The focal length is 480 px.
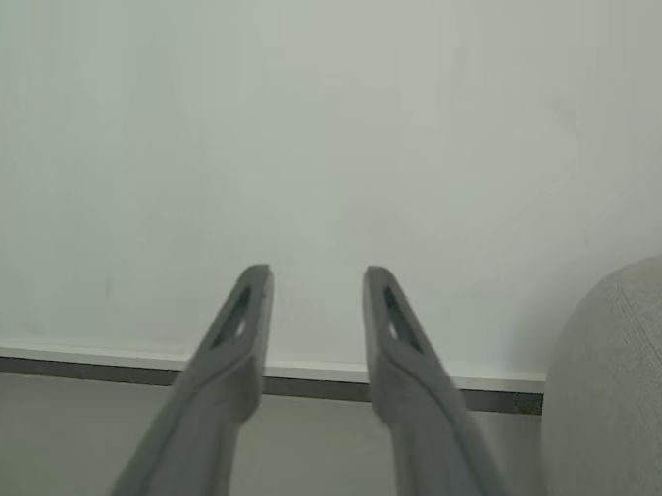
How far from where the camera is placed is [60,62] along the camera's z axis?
57.1cm

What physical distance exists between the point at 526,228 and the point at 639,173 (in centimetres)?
12.8

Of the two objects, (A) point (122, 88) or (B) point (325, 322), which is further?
(B) point (325, 322)

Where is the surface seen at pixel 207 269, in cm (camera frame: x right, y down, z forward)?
(-18.1, 3.0, 68.1)

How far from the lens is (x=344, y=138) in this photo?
550 mm

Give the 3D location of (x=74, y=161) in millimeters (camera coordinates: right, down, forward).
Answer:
(-350, -118, 634)

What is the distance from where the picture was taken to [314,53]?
0.512 m

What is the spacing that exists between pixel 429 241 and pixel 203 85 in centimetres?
32.8

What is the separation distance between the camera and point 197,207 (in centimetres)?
63.3

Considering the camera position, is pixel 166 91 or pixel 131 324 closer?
pixel 166 91

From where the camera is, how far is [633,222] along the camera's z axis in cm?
53.4

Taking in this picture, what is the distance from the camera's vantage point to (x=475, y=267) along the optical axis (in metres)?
0.600

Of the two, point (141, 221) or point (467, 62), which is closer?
point (467, 62)

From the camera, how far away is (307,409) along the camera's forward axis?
738 mm

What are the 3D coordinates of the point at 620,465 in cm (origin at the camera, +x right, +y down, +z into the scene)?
(18.9, 14.3, 31.1)

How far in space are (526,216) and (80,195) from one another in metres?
0.587

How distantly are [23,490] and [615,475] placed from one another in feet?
2.423

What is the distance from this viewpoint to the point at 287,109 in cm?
54.7

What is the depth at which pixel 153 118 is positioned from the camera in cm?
58.3

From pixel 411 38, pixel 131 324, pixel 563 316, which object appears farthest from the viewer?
pixel 131 324

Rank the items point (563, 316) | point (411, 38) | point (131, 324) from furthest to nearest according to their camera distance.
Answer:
point (131, 324), point (563, 316), point (411, 38)

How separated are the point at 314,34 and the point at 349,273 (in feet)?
0.974

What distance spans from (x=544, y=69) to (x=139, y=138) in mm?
475
